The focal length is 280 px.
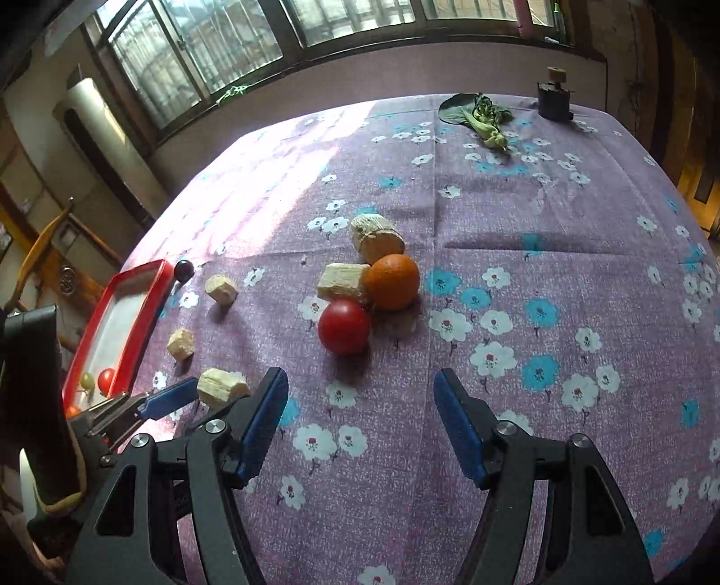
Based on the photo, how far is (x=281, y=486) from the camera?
137mm

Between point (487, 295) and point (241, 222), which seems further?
point (241, 222)

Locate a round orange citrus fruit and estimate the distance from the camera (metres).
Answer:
(392, 281), 0.166 metres

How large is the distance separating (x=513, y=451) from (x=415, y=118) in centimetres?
46.0

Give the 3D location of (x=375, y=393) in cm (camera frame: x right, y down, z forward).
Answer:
(1.1, 5.5, 15.7)

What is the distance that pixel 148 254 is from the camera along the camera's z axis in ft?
1.303

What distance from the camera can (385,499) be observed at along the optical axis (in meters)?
0.119

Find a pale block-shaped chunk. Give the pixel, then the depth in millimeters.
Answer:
(342, 282), 176 millimeters

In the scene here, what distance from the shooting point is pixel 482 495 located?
0.105 metres

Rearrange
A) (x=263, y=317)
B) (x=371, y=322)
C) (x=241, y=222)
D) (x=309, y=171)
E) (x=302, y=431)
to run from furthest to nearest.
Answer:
(x=309, y=171) → (x=241, y=222) → (x=263, y=317) → (x=371, y=322) → (x=302, y=431)

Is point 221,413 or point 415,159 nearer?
point 221,413

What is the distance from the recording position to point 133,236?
4.933 feet

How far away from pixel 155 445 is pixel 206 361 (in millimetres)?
161

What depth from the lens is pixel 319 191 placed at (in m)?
0.305

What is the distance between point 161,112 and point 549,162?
87.45 inches

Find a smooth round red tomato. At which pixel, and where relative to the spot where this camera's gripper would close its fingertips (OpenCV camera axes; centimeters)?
(344,327), offset (-0.9, -2.0, 3.1)

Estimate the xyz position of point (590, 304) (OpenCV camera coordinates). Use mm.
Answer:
(159, 3, 139)

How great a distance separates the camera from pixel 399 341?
17.1cm

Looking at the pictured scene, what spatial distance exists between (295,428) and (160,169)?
2200mm

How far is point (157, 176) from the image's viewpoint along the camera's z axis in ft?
5.004
